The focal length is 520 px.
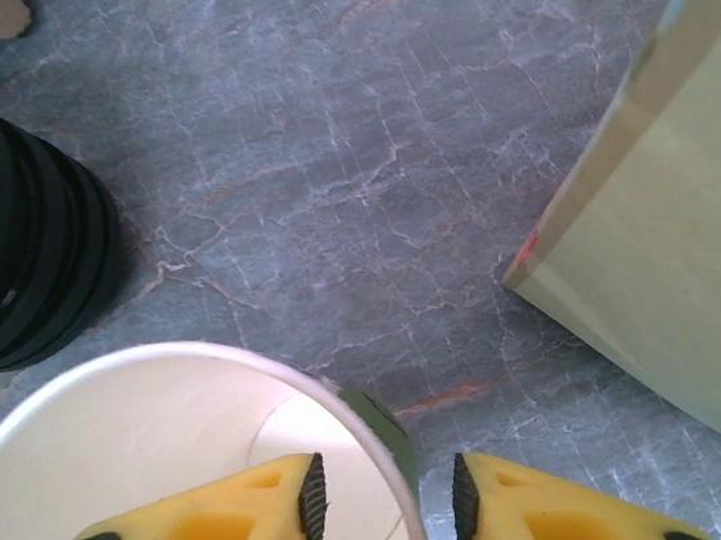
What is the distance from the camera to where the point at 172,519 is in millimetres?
69

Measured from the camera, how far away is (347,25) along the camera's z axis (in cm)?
21.8

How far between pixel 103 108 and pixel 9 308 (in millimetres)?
110

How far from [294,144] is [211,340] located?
0.282 ft

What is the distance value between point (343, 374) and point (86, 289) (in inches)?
3.77

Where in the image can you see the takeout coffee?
[158,432]

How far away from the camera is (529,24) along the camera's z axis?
203mm

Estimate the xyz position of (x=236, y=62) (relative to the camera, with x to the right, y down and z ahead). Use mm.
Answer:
(-53, -89, 225)

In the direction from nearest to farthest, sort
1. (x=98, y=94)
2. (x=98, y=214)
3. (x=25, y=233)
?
(x=25, y=233)
(x=98, y=214)
(x=98, y=94)

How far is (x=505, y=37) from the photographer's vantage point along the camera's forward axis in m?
0.204

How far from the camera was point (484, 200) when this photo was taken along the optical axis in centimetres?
19.5

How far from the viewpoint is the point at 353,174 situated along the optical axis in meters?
0.206

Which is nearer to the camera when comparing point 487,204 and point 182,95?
point 487,204

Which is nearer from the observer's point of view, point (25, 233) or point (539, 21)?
point (25, 233)

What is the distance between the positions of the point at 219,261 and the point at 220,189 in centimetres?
3.0

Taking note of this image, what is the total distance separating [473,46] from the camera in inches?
8.11

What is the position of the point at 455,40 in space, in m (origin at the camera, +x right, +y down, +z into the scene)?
(0.039, -0.093, 0.208)

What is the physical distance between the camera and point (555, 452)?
0.175 meters
